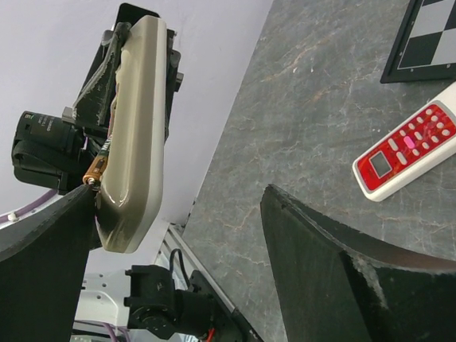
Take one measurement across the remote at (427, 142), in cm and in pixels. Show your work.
Actual size ≈ 5.2 cm
Opposite edges: (411, 116), (440, 161)
Size in pixels = √((440 - 411)² + (161 - 116)²) = 54 px
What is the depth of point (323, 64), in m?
0.51
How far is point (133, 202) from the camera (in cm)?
12.4
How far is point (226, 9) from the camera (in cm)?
80.5
